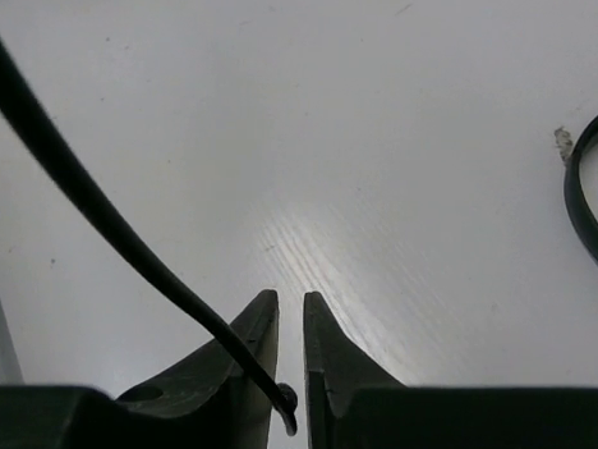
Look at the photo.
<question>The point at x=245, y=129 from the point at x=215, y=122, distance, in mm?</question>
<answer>Approximately 28 millimeters</answer>
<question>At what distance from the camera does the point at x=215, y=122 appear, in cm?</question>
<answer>Approximately 39.5 centimeters</answer>
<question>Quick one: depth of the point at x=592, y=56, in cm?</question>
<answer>Approximately 35.3 centimeters</answer>
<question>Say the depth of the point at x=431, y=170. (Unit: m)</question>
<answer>Approximately 0.337 meters</answer>
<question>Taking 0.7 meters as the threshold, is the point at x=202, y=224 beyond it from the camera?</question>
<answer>No</answer>
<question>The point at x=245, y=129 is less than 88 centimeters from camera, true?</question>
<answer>Yes</answer>
